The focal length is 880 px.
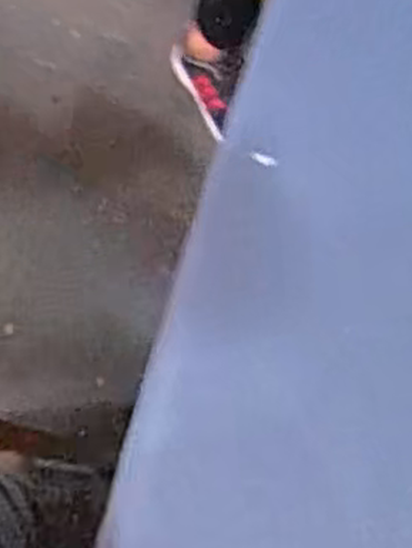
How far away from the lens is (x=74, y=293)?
139.8 centimetres

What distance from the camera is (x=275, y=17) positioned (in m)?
0.616

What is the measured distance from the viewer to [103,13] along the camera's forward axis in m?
1.581

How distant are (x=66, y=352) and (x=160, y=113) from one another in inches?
17.38

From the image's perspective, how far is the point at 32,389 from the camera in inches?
51.44

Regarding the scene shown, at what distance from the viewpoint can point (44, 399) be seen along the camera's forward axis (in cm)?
129.5

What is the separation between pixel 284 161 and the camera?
1.871 feet

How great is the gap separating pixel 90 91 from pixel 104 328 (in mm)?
456

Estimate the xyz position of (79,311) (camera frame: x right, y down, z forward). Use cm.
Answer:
(-19.2, 5.3, 138.0)

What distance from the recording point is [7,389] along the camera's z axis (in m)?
1.310

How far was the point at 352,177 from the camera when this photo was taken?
1.849 ft

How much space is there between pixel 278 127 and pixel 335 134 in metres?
0.039

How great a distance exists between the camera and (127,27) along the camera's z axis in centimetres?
156.5

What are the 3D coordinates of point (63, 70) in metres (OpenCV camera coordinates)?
(-0.260, -0.369, 1.576)

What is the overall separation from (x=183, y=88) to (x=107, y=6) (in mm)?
254

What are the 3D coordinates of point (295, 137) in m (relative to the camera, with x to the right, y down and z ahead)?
(0.060, -0.091, 0.577)
